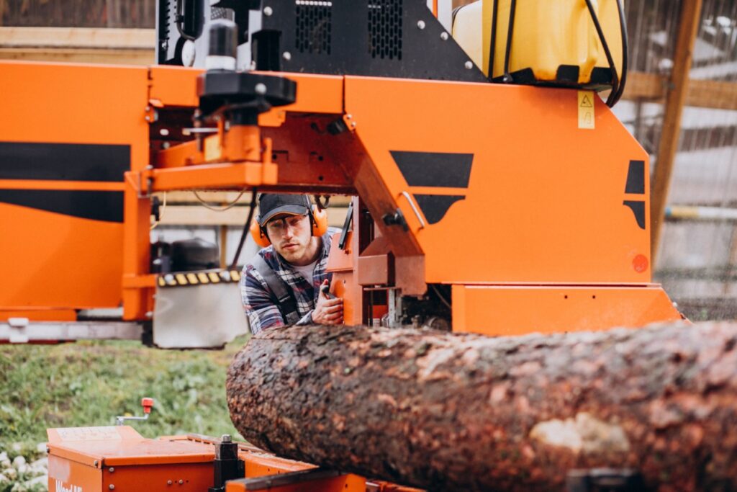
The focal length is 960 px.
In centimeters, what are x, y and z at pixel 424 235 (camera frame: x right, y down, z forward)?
(19, -3, 324)

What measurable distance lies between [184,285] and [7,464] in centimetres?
391

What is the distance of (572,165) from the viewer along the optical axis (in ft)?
11.1

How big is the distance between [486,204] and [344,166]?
0.54 meters

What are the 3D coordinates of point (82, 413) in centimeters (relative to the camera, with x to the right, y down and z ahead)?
(-218, 127, 728)

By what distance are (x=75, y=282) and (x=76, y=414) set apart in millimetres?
4476

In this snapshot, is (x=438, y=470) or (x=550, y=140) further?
(x=550, y=140)

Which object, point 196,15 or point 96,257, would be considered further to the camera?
point 196,15

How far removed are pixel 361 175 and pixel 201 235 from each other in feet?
15.8

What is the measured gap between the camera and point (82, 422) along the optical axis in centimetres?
720

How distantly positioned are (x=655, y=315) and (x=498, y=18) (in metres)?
1.21

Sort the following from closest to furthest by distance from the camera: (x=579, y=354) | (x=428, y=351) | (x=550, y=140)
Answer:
(x=579, y=354) → (x=428, y=351) → (x=550, y=140)

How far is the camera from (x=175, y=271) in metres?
3.20

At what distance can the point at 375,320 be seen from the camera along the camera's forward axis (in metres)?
3.96

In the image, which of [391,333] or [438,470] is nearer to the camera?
[438,470]

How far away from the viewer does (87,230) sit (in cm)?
313

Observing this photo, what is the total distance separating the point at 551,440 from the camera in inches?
89.7

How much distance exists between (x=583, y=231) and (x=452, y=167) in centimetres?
54

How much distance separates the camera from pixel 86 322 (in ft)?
10.3

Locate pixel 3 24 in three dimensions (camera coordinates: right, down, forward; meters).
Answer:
(-2.99, -1.81, 7.82)

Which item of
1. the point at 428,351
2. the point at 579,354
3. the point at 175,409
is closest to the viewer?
the point at 579,354

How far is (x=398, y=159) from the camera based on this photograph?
10.6ft

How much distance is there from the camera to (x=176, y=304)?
3.11 m
